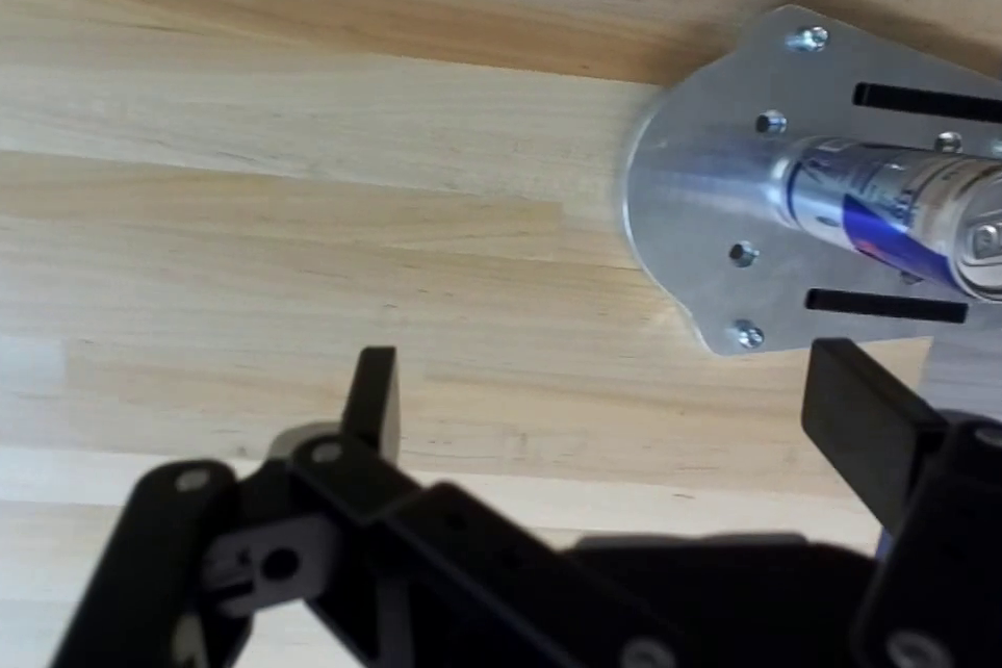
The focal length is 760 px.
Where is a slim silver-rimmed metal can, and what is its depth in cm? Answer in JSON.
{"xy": [972, 222], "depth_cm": 27.6}
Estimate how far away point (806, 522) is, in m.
0.491
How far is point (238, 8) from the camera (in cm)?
38.5
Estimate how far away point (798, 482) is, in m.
0.483
